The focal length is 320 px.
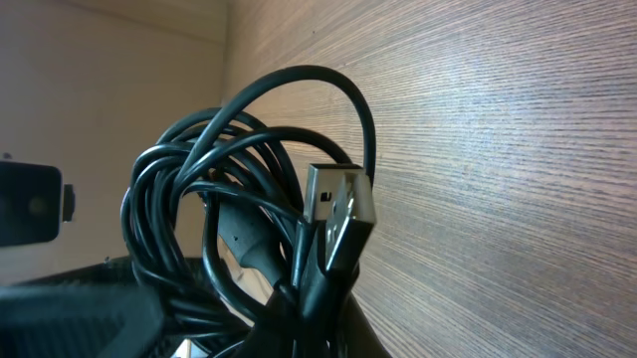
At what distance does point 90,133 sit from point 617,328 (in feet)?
3.08

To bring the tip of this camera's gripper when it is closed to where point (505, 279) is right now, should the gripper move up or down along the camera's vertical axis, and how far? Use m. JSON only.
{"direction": "down", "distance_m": 0.025}

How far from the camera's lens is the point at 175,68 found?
32.97 inches

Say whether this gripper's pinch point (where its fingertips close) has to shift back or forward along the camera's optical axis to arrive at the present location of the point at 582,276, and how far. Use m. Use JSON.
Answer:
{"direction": "forward", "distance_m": 0.059}

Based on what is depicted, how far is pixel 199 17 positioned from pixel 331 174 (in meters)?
0.93

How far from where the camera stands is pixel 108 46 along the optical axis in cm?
76.6

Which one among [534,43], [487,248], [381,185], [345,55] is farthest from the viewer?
[345,55]

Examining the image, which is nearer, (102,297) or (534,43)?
(102,297)

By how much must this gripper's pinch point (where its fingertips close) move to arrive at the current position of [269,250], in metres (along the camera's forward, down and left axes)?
(0.011, -0.011, 0.015)

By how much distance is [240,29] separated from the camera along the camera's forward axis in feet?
2.47

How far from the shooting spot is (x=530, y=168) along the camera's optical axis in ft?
0.58

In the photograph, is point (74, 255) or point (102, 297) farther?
point (74, 255)

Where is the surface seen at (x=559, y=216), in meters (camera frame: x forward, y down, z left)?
(0.163, 0.019, -0.125)

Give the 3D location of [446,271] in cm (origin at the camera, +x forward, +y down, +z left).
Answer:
(22.2, 6.5, -9.1)

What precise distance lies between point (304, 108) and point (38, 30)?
2.283 ft

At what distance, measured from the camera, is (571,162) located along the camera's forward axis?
160 millimetres

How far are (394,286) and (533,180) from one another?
139mm

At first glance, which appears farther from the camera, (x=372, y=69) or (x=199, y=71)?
(x=199, y=71)

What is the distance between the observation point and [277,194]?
10.1 centimetres

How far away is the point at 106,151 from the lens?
0.79 meters

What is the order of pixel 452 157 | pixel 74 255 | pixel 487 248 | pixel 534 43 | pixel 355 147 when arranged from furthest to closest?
1. pixel 74 255
2. pixel 355 147
3. pixel 452 157
4. pixel 487 248
5. pixel 534 43

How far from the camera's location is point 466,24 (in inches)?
8.52

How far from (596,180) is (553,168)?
0.02 meters

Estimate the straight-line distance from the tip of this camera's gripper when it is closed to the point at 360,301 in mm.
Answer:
231

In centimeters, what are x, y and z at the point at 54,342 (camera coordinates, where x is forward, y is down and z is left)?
(11.0, 5.7, 9.0)

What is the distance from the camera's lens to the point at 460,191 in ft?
0.71

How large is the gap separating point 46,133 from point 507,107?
908mm
